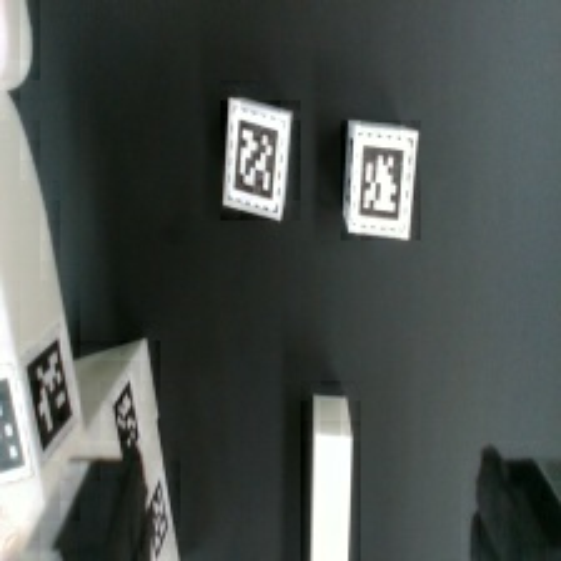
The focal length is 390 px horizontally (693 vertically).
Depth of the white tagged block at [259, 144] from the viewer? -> 20.0 centimetres
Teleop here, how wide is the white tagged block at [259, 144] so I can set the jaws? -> 3.1 centimetres
